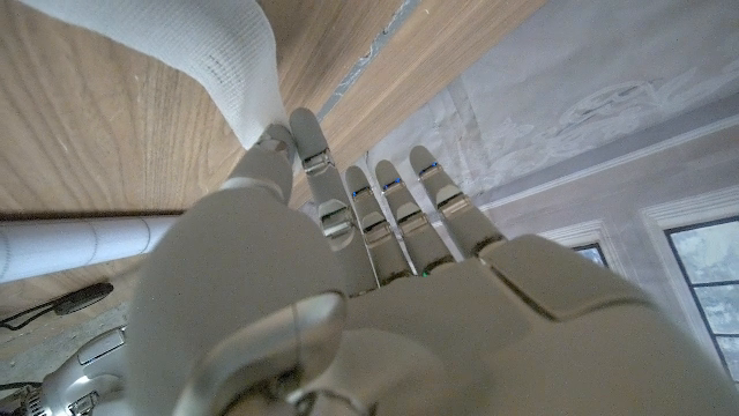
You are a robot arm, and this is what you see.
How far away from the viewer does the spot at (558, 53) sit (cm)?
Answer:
around 33.0 cm
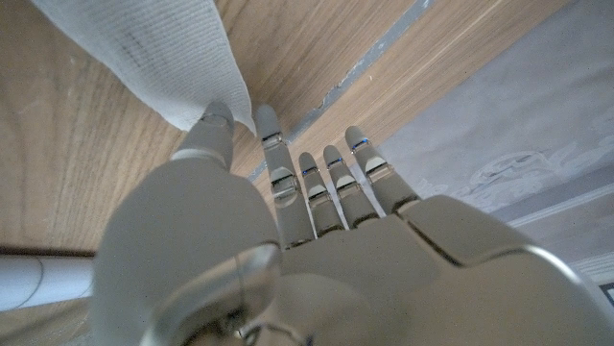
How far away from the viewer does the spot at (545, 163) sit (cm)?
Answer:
around 28.7 cm
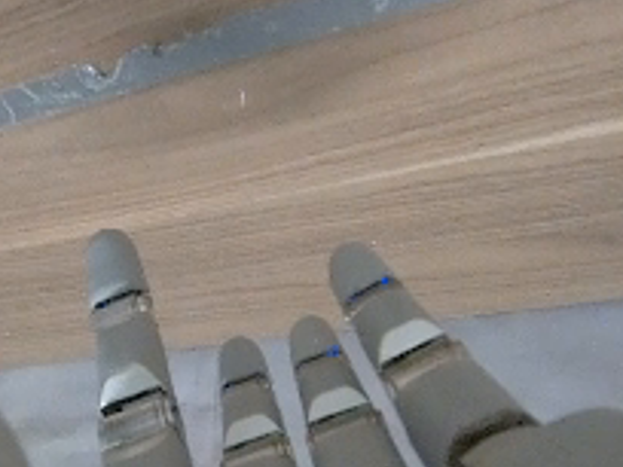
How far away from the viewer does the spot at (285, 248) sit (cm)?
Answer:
around 39.4 cm
